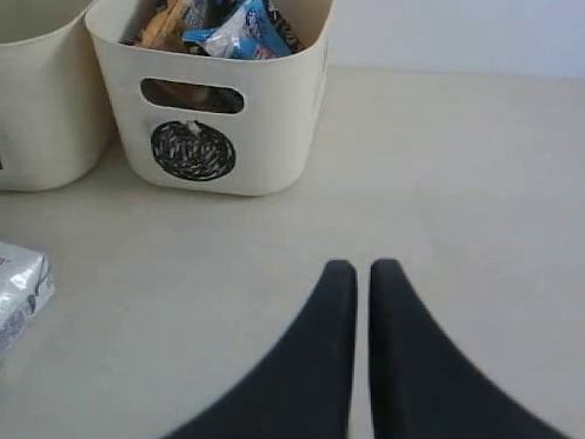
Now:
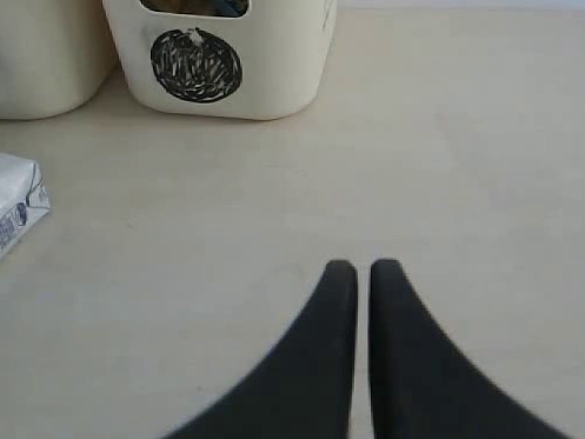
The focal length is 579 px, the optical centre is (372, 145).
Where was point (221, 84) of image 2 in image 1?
[216, 166]
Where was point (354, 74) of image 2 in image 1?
[341, 144]
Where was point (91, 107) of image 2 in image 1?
[92, 179]
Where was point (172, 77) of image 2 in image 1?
[170, 158]
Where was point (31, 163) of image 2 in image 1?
[40, 255]
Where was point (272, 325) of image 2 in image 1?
hidden
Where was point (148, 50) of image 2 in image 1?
[149, 135]
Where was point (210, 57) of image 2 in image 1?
[206, 144]
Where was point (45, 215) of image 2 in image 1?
[50, 299]
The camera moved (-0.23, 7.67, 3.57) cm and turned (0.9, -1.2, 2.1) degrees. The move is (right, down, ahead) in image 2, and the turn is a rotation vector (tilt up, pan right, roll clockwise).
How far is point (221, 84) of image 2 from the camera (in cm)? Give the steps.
Same point in image 1: (216, 166)
Lens distortion: small
With the camera's turn undone = (216, 166) rotated by (-0.9, 1.2, -2.1) degrees = (230, 180)
Disparity in y = 180 - 84 = 96 px
Pixels from centre = 180 - 145 = 35 px
Depth = (focal length * move down - pixels from centre * move ahead) / disparity = (579 * 7.67 - 35 * 3.57) / 96 = (4440.93 - 124.95) / 96 = 4315.98 / 96 = 45.0 cm
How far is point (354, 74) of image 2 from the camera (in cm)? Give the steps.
Same point in image 1: (341, 144)
Lens distortion: small
With the camera's turn undone = (341, 144) rotated by (-0.9, 1.2, -2.1) degrees = (353, 154)
Disparity in y = 154 - 74 = 80 px
Pixels from centre = 154 - 145 = 9 px
Depth = (focal length * move down - pixels from centre * move ahead) / disparity = (579 * 7.67 - 9 * 3.57) / 80 = (4440.93 - 32.13) / 80 = 4408.8 / 80 = 55.1 cm
